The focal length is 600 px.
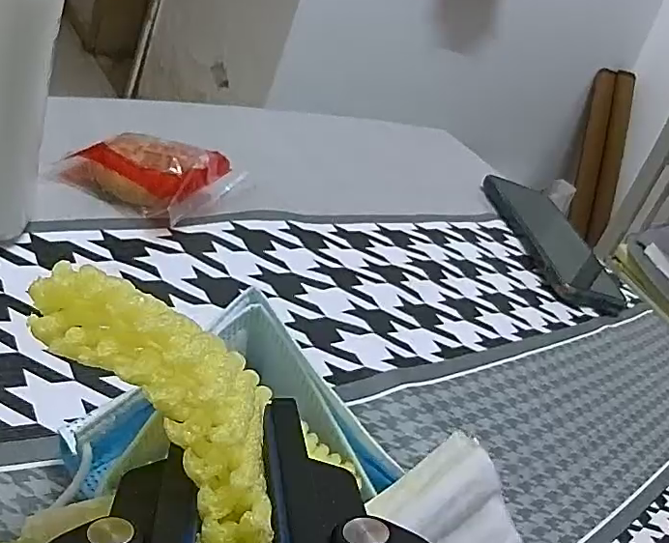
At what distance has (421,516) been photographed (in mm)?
134

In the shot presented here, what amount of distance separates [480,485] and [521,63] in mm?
1854

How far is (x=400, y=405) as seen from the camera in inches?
10.05

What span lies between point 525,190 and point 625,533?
345 millimetres

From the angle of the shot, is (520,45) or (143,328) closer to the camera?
(143,328)

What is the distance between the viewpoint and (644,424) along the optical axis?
32.2 centimetres

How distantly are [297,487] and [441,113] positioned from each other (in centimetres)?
172.6

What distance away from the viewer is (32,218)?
26.1 cm

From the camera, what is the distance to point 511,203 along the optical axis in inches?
19.18

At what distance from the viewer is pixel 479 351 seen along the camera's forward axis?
31.6 centimetres

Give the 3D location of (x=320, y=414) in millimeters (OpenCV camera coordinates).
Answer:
(-4, 45, 185)

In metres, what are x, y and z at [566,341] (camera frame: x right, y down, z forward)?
(0.150, 0.044, 0.362)

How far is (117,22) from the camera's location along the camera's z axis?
8.092 feet

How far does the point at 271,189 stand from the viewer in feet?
1.21

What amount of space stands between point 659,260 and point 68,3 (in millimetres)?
3068

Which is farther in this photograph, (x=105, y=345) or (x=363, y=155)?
(x=363, y=155)

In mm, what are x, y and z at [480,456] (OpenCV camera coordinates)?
(38, 46, 143)

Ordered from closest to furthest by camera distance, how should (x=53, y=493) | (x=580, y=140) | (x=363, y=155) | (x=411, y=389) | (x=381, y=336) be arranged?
(x=53, y=493) → (x=411, y=389) → (x=381, y=336) → (x=363, y=155) → (x=580, y=140)

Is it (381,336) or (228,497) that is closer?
(228,497)

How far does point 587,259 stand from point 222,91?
4.190ft

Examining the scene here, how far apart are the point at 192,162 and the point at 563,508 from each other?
0.25 metres

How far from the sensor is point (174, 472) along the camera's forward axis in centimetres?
8.6

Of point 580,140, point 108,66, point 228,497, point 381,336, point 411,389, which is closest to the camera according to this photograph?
point 228,497
